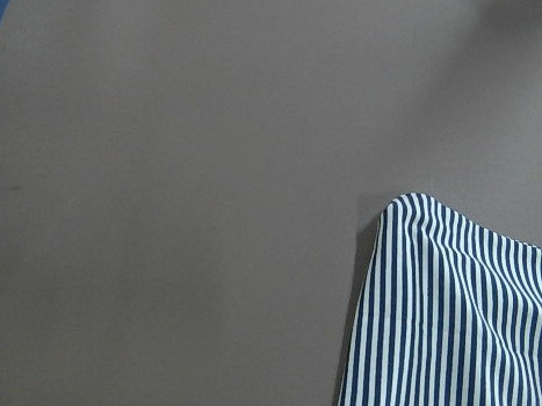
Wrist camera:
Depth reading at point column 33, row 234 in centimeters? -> 29.7
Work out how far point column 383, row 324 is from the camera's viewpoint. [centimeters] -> 30.5
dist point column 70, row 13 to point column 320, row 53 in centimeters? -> 16.8
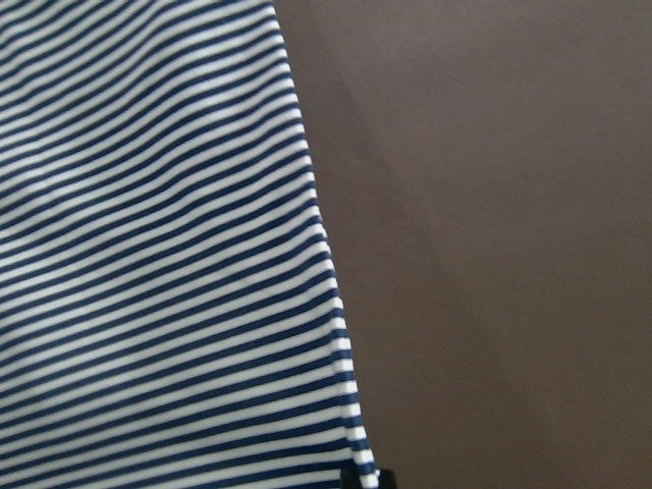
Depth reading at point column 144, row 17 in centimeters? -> 18.3
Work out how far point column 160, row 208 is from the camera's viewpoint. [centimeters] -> 18.3
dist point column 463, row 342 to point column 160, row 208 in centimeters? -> 12.5
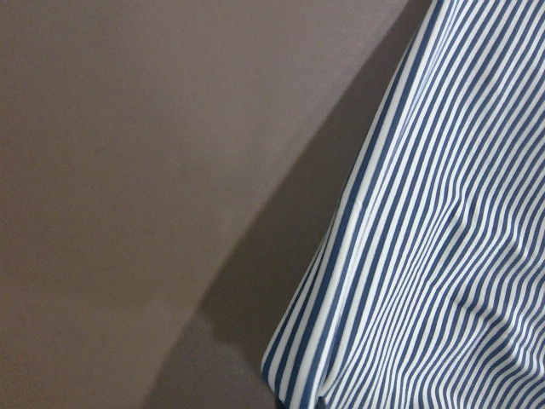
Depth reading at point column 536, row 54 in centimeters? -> 22.4
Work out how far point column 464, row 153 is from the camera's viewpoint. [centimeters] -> 21.8
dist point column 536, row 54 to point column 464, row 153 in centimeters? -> 7.3
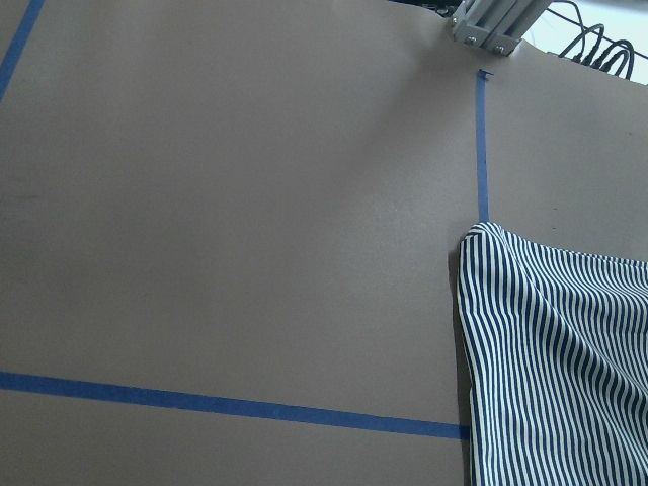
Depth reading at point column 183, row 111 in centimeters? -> 37.6
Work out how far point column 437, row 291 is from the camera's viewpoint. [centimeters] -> 38.1
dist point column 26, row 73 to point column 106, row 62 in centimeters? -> 5.7
